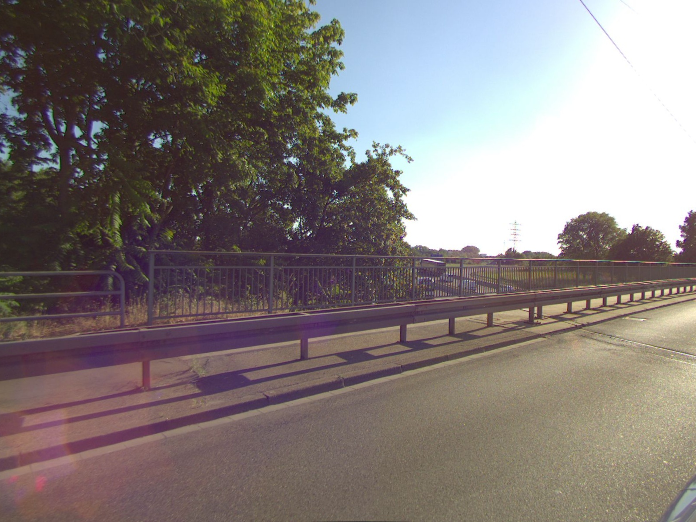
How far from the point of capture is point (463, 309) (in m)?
7.60

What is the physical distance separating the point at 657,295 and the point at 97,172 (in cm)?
1842

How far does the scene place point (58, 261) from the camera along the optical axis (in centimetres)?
824

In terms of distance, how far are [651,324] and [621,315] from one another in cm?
139

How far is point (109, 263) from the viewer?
28.5 ft

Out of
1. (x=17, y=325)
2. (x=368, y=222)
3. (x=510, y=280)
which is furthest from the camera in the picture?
(x=510, y=280)

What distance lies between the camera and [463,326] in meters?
8.46

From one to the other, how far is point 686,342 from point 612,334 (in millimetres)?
1199

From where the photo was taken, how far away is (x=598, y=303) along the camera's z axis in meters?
12.8

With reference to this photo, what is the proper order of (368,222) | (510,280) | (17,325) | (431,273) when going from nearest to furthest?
1. (17,325)
2. (431,273)
3. (368,222)
4. (510,280)

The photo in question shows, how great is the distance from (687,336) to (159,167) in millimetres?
12129

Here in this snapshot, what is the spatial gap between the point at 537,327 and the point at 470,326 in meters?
1.36

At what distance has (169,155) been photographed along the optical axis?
35.5 ft

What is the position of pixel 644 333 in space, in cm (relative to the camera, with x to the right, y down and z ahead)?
(578, 137, 825)

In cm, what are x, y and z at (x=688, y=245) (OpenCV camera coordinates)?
(5463, -249, 6748)

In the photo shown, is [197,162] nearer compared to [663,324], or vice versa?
[197,162]

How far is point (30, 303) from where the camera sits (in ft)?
26.0

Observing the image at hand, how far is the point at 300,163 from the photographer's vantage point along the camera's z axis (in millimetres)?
15393

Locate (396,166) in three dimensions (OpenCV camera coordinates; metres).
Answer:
(1.65, -3.11, 14.68)

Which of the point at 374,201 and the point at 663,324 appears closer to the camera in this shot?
the point at 663,324

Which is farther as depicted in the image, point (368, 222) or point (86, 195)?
point (368, 222)

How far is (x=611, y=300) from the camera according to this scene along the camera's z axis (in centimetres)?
1375

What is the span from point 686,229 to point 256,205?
80387mm
